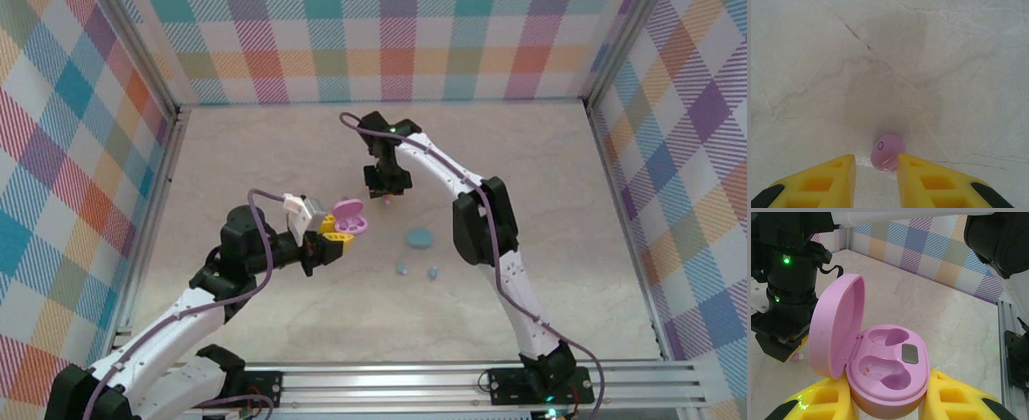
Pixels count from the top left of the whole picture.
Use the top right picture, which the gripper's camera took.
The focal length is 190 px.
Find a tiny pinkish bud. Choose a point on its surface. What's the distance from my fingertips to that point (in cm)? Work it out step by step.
Where the fingertips would meet: at (875, 164), depth ~ 9.3 cm
Tiny pinkish bud: at (887, 152), depth ~ 9.9 cm
Forward = object depth - fingertip depth = 9.9 - 9.3 = 0.6 cm
Right of the fingertips ~ 0.6 cm
Down from the fingertips ~ -0.4 cm
Straight-line distance = sqrt(forward**2 + right**2 + down**2) = sqrt(0.6**2 + 0.6**2 + (-0.4)**2) = 0.9 cm
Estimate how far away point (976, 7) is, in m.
0.085
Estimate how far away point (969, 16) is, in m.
0.086
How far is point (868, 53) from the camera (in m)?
0.096
